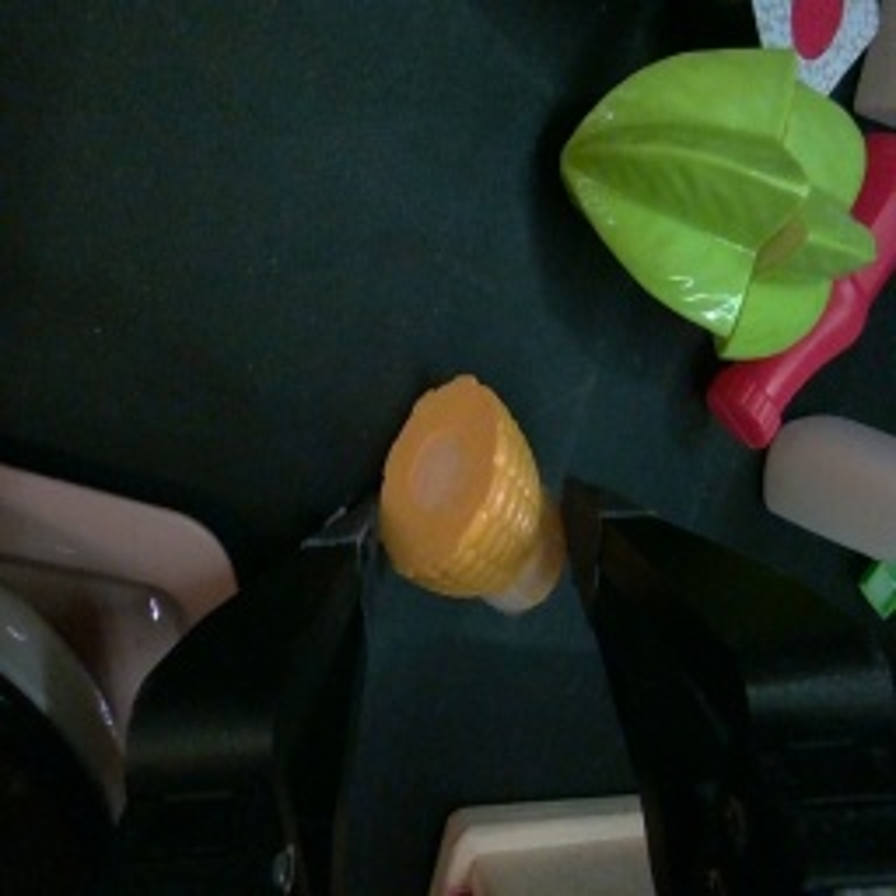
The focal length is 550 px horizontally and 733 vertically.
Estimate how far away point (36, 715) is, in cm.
9.4
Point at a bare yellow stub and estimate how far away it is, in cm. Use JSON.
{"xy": [463, 512], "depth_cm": 12.0}
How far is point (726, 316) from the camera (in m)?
0.134
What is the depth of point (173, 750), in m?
0.070
